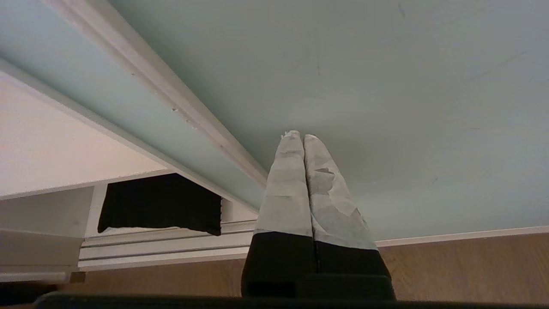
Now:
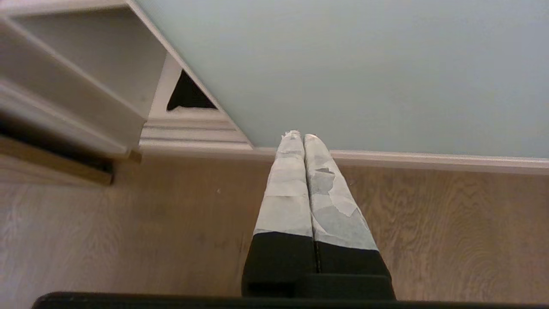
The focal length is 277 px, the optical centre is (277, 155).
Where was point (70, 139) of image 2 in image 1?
out of view
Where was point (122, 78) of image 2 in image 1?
[47, 213]
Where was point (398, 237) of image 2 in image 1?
out of view
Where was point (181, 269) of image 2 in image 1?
out of view
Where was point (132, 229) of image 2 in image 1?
out of view
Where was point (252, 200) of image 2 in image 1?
hidden
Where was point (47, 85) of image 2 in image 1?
out of view
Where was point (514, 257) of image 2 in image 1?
out of view
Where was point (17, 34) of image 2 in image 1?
out of view
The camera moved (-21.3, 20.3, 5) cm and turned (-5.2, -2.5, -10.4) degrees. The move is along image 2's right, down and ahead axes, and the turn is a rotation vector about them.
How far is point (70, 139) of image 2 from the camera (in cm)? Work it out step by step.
Match in image 1: out of view, so can't triangulate
Depth ≈ 83.5 cm
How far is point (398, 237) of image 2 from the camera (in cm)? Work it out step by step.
Match in image 1: out of view, so can't triangulate
Depth ≈ 72.8 cm
